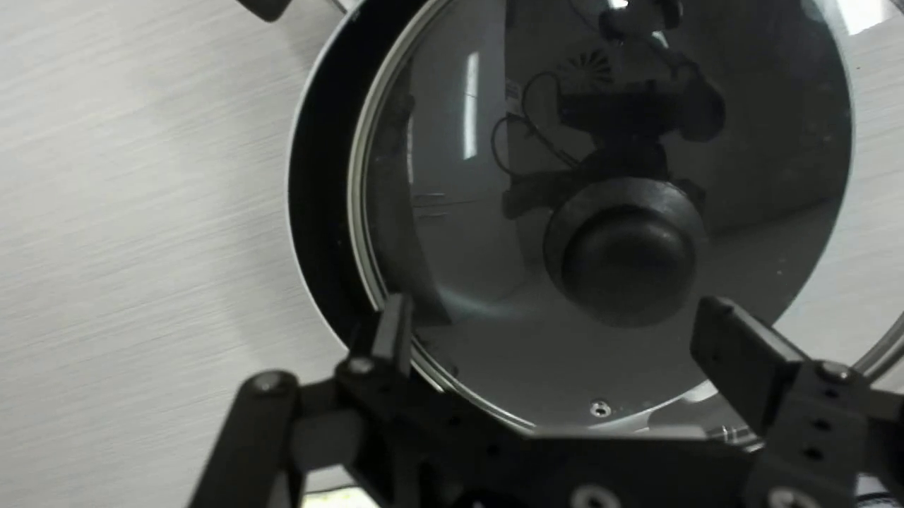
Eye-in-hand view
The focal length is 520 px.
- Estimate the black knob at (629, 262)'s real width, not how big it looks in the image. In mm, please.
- Approximately 44 millimetres.
